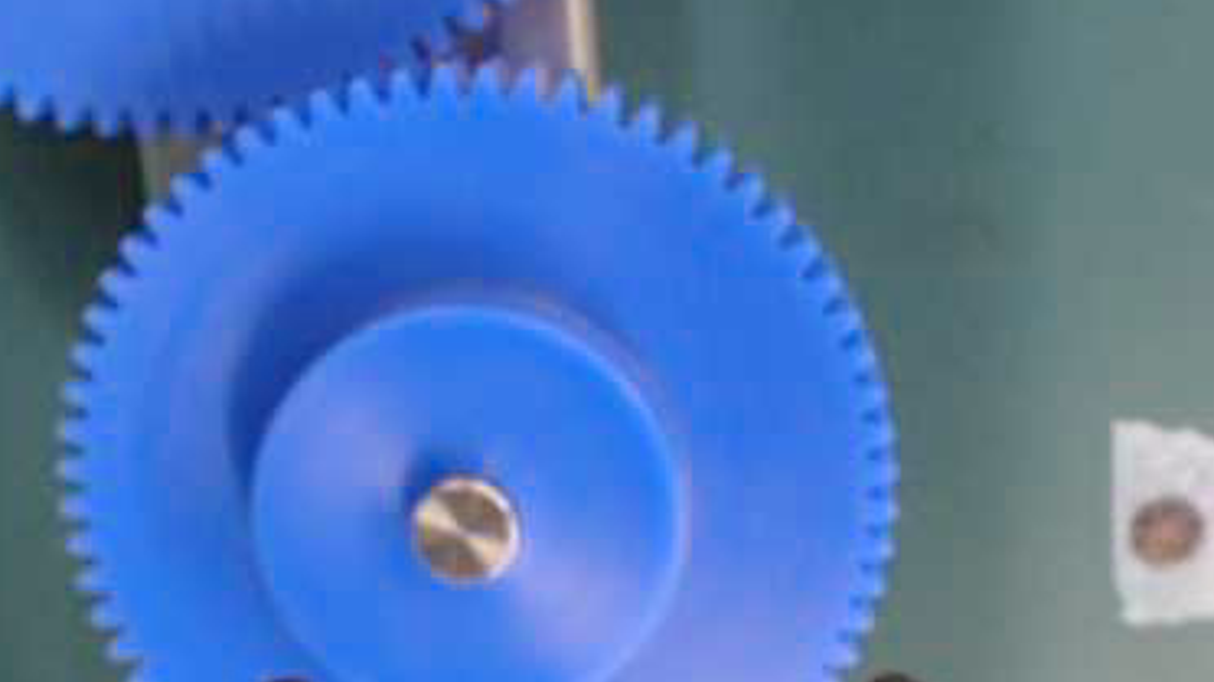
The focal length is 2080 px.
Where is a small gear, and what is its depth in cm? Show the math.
Position in the image: (478, 399)
Endpoints: (63, 463), (892, 463)
Span in pixels = 892 - 63 = 829 px
Actual span ≈ 10.2 cm
Distance from the camera = focal length · actual span / span in pixels = 2080 · 10.2 / 829 = 25.6 cm
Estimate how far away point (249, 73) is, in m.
0.26
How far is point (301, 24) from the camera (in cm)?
25.3
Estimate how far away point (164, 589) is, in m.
0.26
